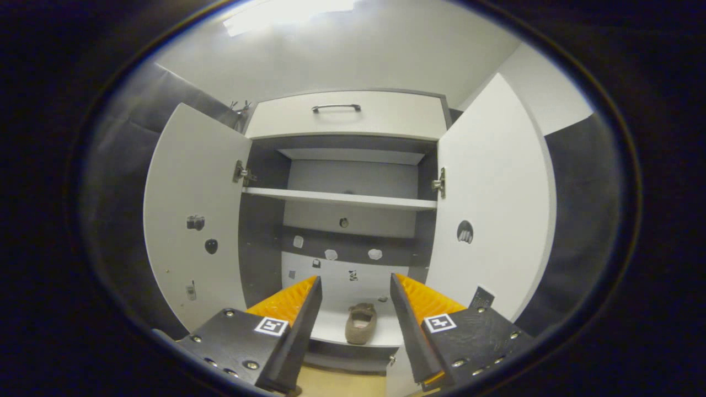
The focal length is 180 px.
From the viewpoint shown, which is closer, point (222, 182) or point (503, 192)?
point (503, 192)

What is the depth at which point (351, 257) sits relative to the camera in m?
0.63

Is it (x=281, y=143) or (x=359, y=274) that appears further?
(x=359, y=274)

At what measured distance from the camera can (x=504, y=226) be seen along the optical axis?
0.421ft

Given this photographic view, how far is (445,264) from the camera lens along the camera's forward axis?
26.1 centimetres

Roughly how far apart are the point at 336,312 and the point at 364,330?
21.0 cm

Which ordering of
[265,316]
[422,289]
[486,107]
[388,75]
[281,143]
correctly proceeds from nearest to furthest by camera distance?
[265,316] → [422,289] → [486,107] → [281,143] → [388,75]

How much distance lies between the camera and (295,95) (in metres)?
0.41

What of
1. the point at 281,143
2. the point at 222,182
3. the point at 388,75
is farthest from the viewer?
the point at 388,75

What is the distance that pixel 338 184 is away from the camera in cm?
65.4

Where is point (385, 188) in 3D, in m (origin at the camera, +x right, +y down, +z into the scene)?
(0.114, -0.060, 0.633)

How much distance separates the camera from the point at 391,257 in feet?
2.02

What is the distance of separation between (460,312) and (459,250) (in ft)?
0.60

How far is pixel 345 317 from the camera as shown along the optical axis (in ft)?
1.70

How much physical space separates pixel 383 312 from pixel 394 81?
2.08m

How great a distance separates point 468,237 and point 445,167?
0.560 ft

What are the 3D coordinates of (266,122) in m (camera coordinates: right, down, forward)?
(-0.243, -0.254, 0.407)

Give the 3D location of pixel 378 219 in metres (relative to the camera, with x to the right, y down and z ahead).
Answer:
(0.088, 0.069, 0.635)

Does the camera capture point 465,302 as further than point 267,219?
No

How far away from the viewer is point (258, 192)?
16.73 inches

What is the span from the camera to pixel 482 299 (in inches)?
5.06

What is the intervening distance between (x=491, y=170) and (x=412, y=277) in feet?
1.63

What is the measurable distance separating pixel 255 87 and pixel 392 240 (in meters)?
2.02
